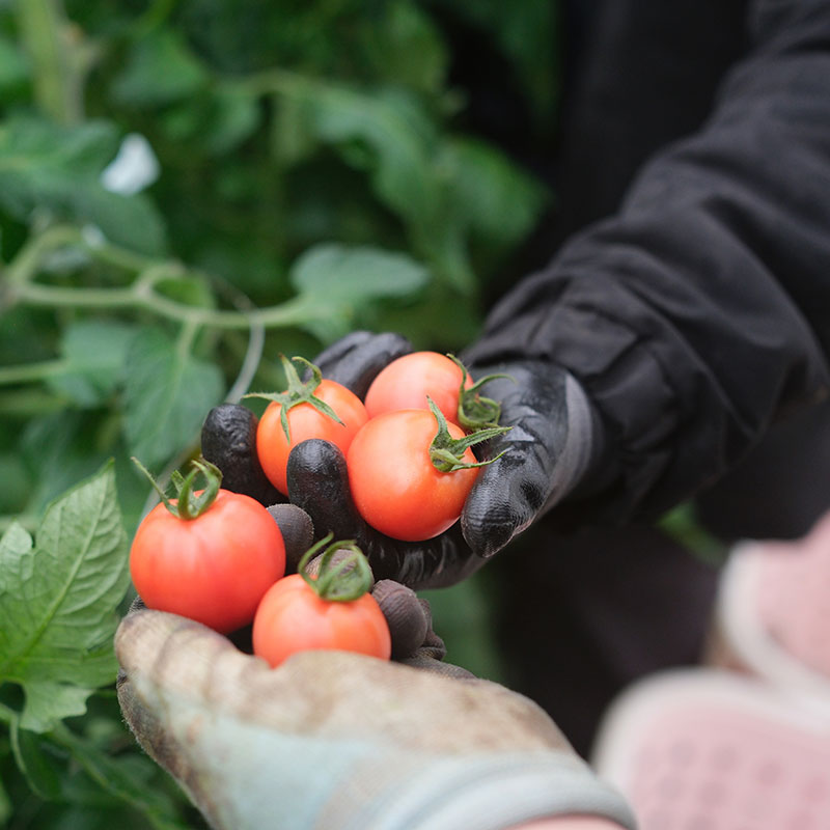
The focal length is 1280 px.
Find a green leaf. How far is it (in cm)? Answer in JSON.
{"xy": [50, 595], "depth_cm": 40.5}
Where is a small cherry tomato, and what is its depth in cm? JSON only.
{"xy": [206, 556], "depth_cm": 37.6}
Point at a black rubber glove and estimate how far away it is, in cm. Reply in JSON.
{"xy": [497, 493], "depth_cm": 40.9}
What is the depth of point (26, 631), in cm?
41.0
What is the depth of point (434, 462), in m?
0.398
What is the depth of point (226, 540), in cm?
37.7
